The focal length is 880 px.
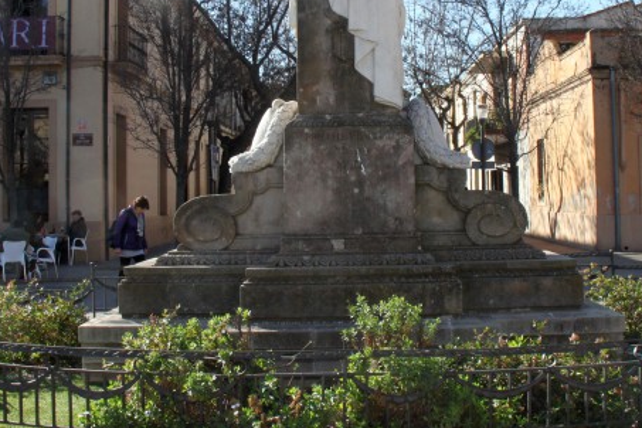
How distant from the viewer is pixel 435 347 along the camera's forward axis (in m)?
5.83

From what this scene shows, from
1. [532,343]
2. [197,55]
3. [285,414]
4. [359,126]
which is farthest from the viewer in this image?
[197,55]

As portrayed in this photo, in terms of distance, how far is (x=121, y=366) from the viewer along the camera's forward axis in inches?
248

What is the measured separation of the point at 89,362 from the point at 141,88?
16680mm

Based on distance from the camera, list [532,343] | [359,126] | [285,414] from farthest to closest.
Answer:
[359,126]
[532,343]
[285,414]

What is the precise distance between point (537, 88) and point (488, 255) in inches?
797

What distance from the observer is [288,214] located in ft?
25.6

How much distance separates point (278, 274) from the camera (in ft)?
24.3

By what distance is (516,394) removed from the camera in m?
5.31

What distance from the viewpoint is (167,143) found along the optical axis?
87.8ft

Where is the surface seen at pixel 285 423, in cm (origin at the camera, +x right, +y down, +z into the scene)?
(-20, 117, 508)

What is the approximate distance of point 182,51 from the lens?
2145cm

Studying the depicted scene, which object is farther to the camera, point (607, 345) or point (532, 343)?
point (532, 343)

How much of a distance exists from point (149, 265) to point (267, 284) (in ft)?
3.87

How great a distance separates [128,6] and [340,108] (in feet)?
55.0

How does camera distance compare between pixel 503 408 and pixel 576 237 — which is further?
pixel 576 237

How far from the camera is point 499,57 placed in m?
23.5

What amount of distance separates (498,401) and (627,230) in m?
18.7

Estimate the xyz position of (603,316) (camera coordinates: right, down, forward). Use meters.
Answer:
(2.33, 0.85, 7.23)

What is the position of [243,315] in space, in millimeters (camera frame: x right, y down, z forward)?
(-540, 702, 6252)

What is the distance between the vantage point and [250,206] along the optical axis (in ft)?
26.4

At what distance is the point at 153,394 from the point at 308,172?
2.96 meters
